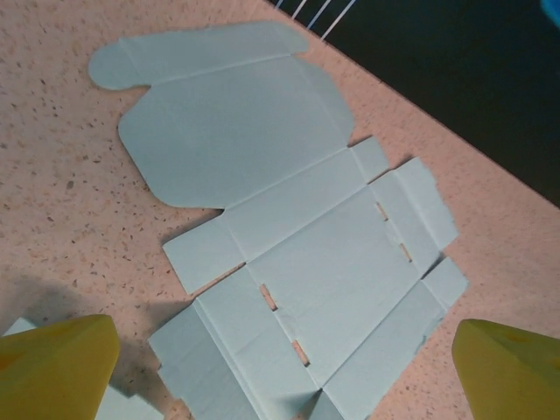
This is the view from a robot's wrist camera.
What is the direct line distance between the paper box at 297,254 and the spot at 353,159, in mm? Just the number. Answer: 117
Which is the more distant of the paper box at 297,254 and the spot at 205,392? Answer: paper box at 297,254
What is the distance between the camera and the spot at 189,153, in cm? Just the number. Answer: 24.1
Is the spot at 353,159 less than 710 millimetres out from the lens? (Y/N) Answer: Y.
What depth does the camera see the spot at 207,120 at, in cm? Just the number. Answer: 25.7
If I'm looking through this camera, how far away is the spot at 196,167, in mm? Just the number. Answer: 241
